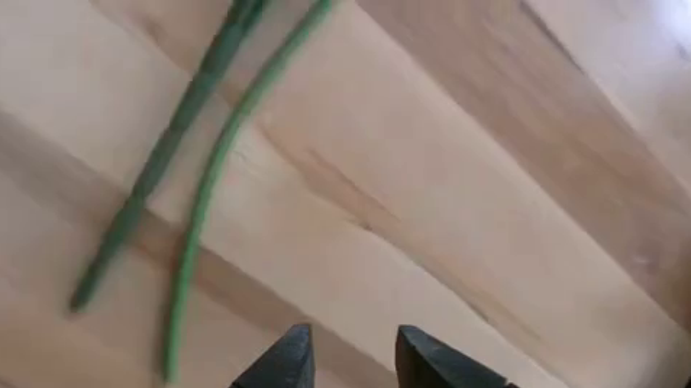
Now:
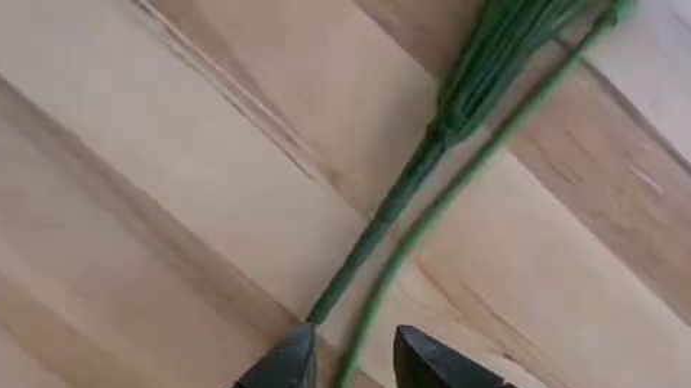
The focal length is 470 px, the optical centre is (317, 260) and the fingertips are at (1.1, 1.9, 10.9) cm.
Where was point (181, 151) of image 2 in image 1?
out of view
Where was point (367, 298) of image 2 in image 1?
[205, 169]
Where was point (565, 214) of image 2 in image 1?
[417, 73]
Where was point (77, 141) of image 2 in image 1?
out of view
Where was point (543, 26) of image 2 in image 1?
out of view
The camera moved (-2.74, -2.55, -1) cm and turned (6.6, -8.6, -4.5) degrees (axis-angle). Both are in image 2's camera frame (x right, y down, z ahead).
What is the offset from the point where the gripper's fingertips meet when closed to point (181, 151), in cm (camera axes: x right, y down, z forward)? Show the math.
Same point in image 1: out of view, so can't triangulate
Estimated depth ≈ 14.5 cm
Right of the camera = (x - centre x) * depth / focal length = (181 - 317) * 14.5 / 470 = -4.2 cm
Down from the camera = (y - centre y) * depth / focal length = (151 - 260) * 14.5 / 470 = -3.4 cm
Offset = (right, down, depth) - fingertips = (-4.2, -3.4, 14.5) - (1.1, 1.9, 10.9) = (-5.3, -5.3, 3.6) cm
Between the fingers? no
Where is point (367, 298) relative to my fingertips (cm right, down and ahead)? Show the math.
Same point in image 1: (205, 169)
Lens distortion: small
With the camera's turn undone = (205, 169) rotated by (-6.6, 8.6, 4.5) degrees = (284, 220)
Parallax in x = 284 - 367 = -83 px
Pixels from centre = 284 - 317 = -33 px
Depth = (focal length * move right - pixels from centre * move ahead) / parallax = (470 * (-2.74) - (-33) * (-1)) / (-83) = (-1287.8 - 33) / (-83) = -1320.8 / (-83) = 15.9 cm
Right of the camera = (x - centre x) * depth / focal length = (367 - 317) * 15.9 / 470 = 1.7 cm
Down from the camera = (y - centre y) * depth / focal length = (298 - 260) * 15.9 / 470 = 1.3 cm
Offset = (right, down, depth) - fingertips = (1.7, 1.3, 15.9) - (1.1, 1.9, 10.9) = (0.6, -0.6, 5.0) cm
Between the fingers? no
